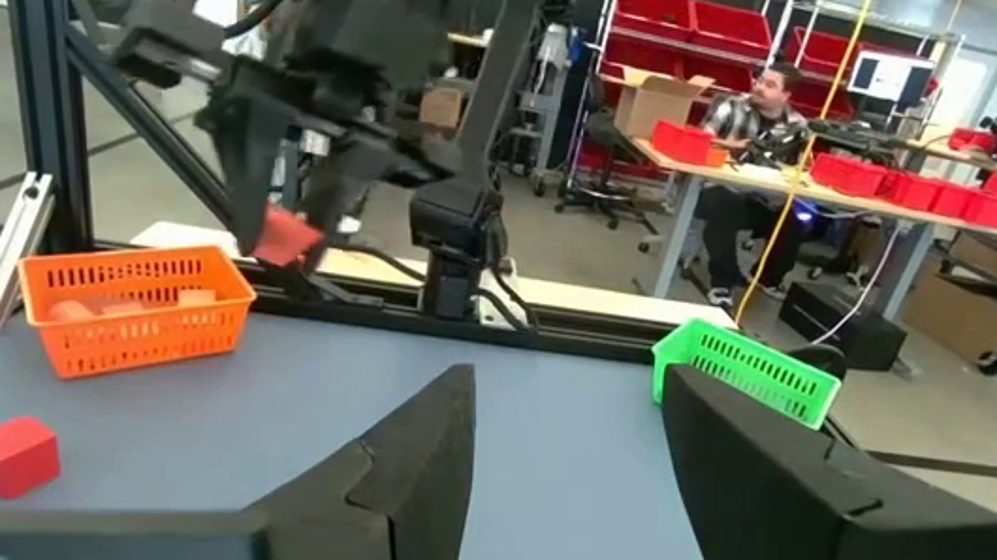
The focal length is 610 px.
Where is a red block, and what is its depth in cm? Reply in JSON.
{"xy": [15, 455], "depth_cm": 33.6}
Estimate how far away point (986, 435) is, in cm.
234.3
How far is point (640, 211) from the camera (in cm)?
372.6
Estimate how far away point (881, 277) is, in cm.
283.5
